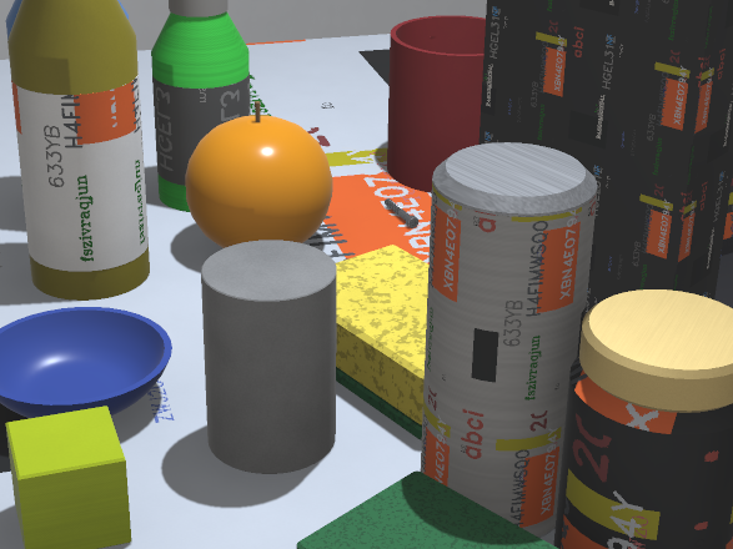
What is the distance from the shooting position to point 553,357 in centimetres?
45.0

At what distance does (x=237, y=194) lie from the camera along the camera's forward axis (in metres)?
0.65

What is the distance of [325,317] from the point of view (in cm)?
50.4

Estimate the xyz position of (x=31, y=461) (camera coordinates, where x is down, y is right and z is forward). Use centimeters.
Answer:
(6.2, -11.2, 46.6)

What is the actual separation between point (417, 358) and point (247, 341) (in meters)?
0.08

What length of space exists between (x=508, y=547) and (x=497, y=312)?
0.240 ft

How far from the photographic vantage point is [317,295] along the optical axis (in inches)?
19.54

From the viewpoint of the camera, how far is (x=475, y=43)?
31.06 inches

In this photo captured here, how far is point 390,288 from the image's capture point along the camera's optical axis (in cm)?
59.1

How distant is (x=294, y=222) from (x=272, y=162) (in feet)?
0.10

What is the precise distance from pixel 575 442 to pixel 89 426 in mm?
169

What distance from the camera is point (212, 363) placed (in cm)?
51.2

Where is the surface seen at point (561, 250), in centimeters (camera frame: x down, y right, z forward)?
(-0.8, 6.1, 43.2)

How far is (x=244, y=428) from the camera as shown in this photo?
1.688ft

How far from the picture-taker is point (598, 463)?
0.43 m

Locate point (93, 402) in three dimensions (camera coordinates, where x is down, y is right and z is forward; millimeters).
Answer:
(48, -103, 526)
